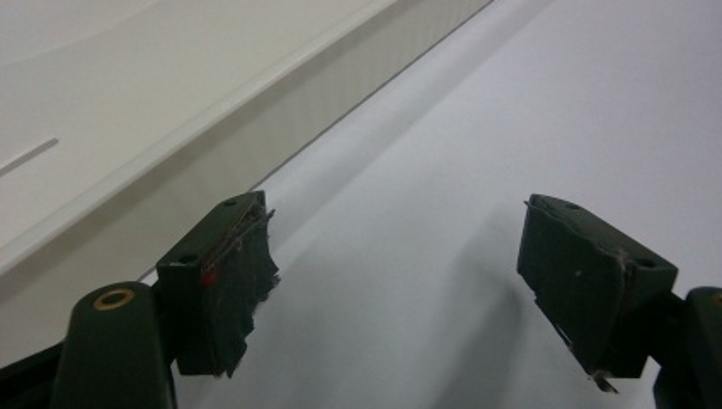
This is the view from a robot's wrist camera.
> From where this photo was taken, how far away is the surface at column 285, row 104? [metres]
In this image, the depth of the surface at column 285, row 104 is roughly 0.114 meters.
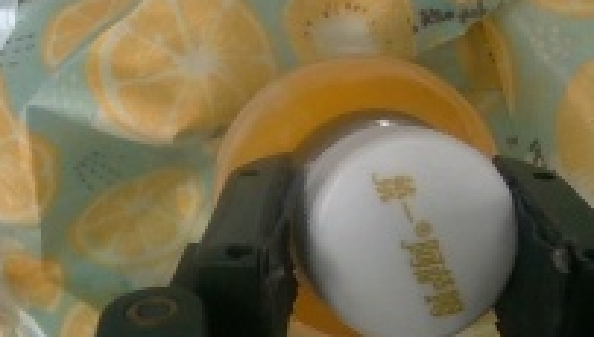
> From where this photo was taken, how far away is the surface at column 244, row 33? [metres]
In this image, the depth of the surface at column 244, row 33 is roughly 0.168 meters.
